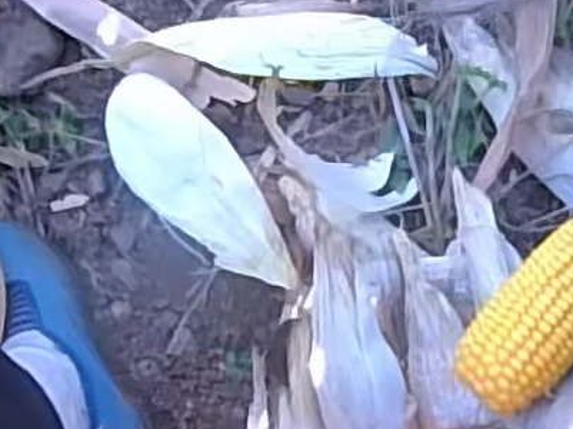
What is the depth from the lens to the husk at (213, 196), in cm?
65.1
